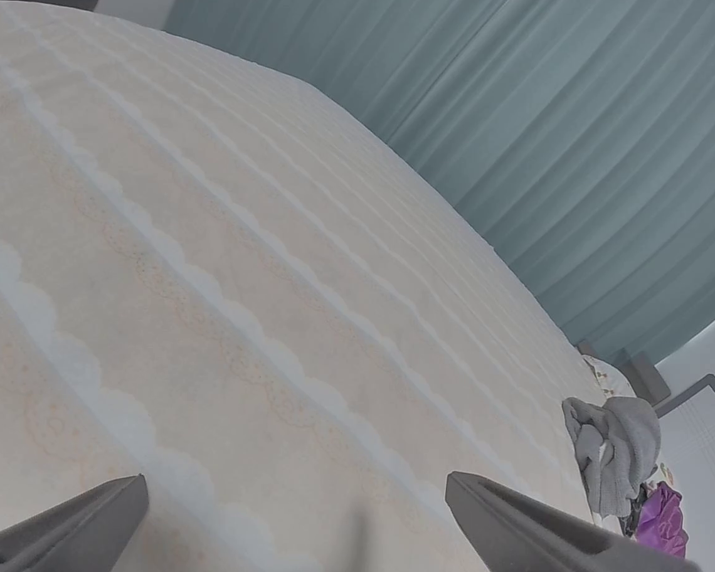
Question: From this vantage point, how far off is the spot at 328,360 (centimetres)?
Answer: 17.7

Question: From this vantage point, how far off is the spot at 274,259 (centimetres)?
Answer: 20.6

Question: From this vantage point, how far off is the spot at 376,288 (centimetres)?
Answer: 27.4

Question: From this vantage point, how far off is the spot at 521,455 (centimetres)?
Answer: 26.7

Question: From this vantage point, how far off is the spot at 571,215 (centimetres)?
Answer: 131.5

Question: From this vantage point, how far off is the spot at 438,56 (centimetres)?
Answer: 126.0

